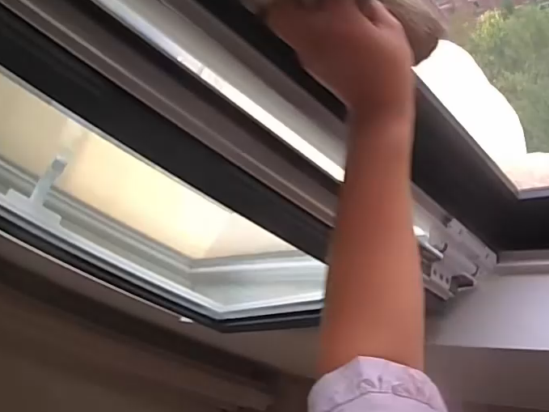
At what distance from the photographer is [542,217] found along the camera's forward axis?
1.774 ft

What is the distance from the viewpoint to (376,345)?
349 millimetres

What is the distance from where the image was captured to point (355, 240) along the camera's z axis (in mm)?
366

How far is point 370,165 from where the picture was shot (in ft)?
1.189

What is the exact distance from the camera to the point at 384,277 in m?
0.358

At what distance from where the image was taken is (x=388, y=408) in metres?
0.296
